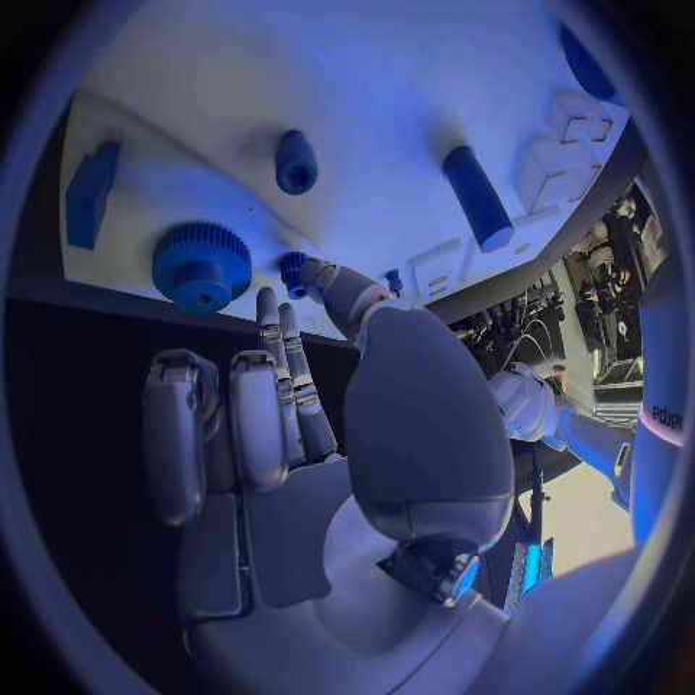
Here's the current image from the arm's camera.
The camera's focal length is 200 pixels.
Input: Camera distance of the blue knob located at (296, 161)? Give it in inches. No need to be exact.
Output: approx. 2 in
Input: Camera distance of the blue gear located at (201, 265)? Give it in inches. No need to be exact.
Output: approx. 3 in
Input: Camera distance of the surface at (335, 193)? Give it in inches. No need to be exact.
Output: approx. 4 in
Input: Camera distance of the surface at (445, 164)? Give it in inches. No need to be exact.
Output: approx. 3 in
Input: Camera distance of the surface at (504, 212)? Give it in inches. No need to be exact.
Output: approx. 2 in
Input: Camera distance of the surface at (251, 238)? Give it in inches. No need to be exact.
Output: approx. 4 in
